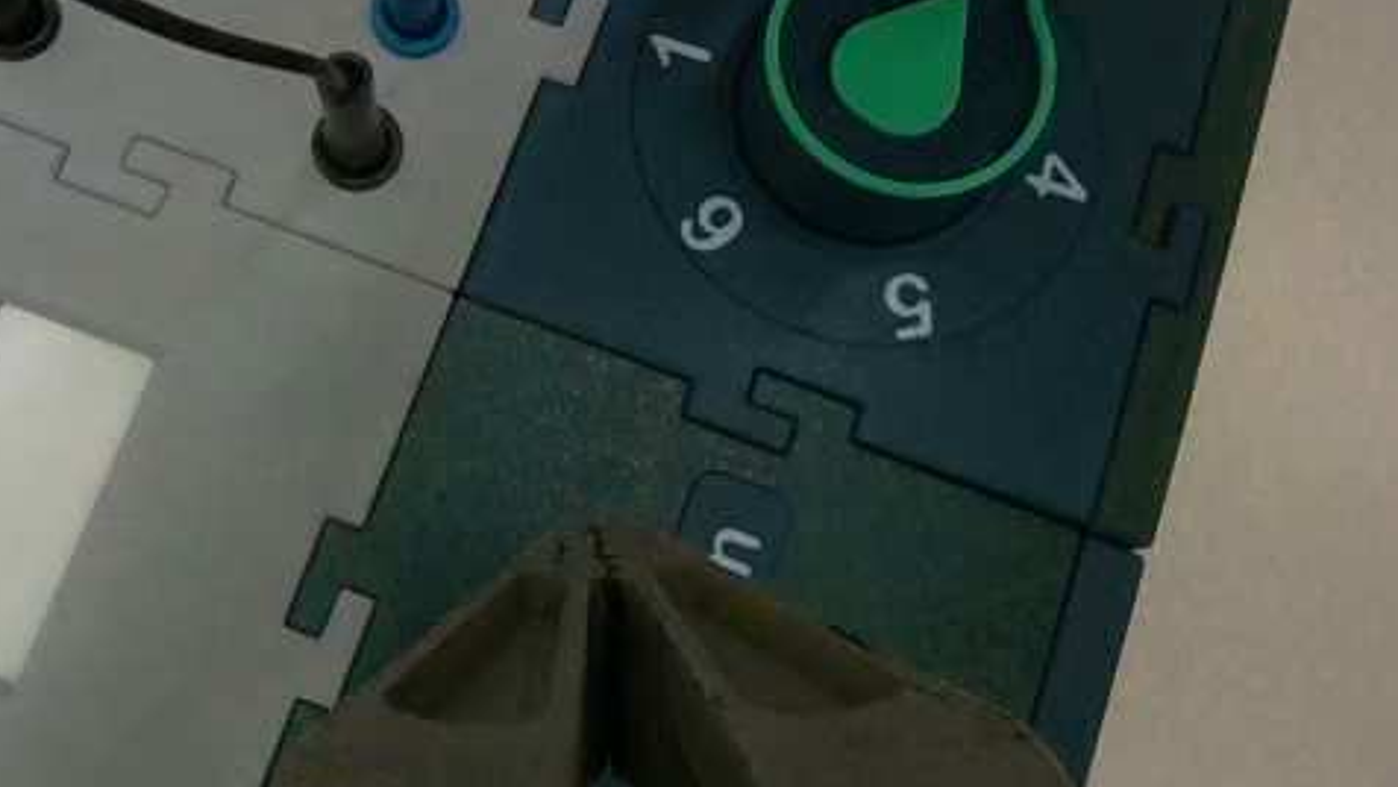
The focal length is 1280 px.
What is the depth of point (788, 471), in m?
0.19
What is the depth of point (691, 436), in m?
0.19
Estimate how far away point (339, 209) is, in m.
0.19
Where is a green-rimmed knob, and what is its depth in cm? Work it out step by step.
Pixel: (903, 86)
Opposite edges: (765, 30), (1059, 70)
Span in the image = √((1059 - 765)² + (70 - 30)²) = 297 px
Physical span ≈ 4.2 cm
Distance from the camera = focal length · physical span / span in the image = 1280 · 4.2 / 297 = 18.1 cm
